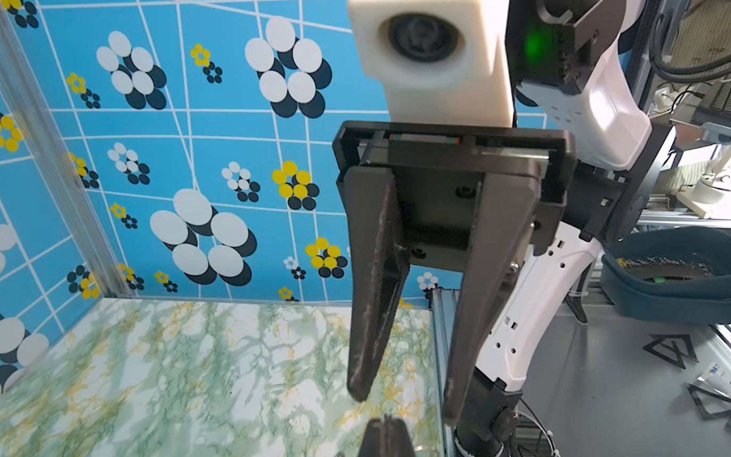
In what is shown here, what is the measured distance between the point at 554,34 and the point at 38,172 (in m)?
0.847

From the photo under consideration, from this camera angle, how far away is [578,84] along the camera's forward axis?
0.747ft

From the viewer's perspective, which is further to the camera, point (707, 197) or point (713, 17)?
point (707, 197)

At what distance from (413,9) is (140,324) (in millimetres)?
817

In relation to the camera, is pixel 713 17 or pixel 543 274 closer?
pixel 543 274

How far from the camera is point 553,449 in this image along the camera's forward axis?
481 mm

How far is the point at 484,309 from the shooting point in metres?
0.125

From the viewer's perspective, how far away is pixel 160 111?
2.131 ft

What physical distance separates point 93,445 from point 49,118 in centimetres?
52.0

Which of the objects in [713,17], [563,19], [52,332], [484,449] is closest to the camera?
[563,19]

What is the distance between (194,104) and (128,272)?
427mm

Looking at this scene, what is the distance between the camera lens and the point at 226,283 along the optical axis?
82.8 centimetres

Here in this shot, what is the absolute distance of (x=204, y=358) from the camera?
0.652 m

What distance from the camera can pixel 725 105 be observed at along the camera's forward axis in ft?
1.608

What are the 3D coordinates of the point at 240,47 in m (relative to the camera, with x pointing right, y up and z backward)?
(-0.200, 0.273, -0.587)

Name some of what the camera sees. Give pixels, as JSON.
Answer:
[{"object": "dark blue bin", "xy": [679, 274]}]

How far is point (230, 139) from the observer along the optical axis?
666 millimetres

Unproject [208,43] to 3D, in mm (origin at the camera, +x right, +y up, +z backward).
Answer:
(-250, 278, -587)
